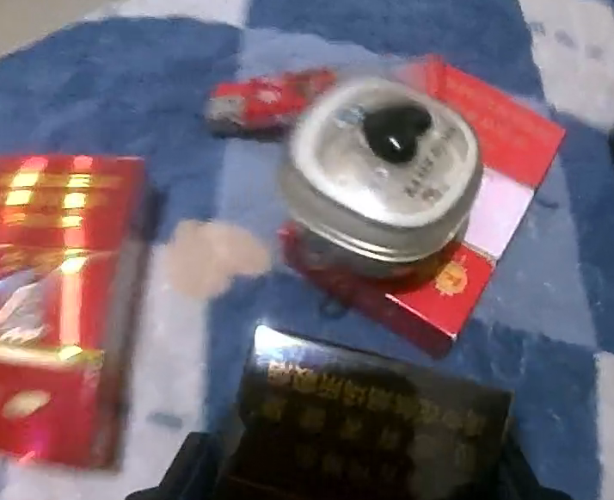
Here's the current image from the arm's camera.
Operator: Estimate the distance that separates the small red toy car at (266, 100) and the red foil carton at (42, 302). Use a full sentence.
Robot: Measured in 3D, the distance from the small red toy car at (266, 100) to the red foil carton at (42, 302) is 92 mm.
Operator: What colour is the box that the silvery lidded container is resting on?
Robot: Red
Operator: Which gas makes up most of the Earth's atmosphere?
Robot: Nitrogen
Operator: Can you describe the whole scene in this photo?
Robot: Several small items are laid out on a soft blue and white patterned cloth. They include a shiny red box, a silvery container with a black knob-like piece on its lid, a red packet-like box, a small red object and a glossy black box with gold writing. The picture is somewhat blurry.
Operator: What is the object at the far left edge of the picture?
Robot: It is a shiny red box with gold markings.
